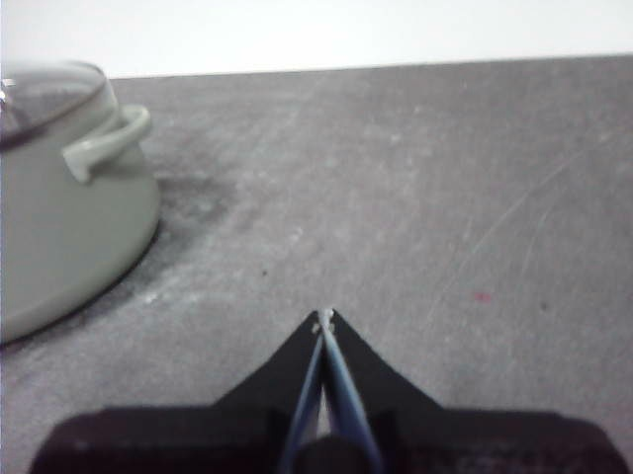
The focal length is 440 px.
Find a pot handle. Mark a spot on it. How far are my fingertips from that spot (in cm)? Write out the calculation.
Where the fingertips would meet: pixel (323, 321), depth ≈ 13.4 cm
Pot handle: pixel (93, 150), depth ≈ 28.1 cm
Ahead = object depth - fingertip depth = 28.1 - 13.4 = 14.7 cm
Right of the fingertips ≈ -14.4 cm
Down from the fingertips ≈ -7.9 cm
Total distance = √(ahead² + right² + down²) = √(14.7² + (-14.4)² + (-7.9)²) = 22.0 cm
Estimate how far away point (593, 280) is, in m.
0.298
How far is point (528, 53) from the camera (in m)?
0.678
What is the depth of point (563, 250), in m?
0.326
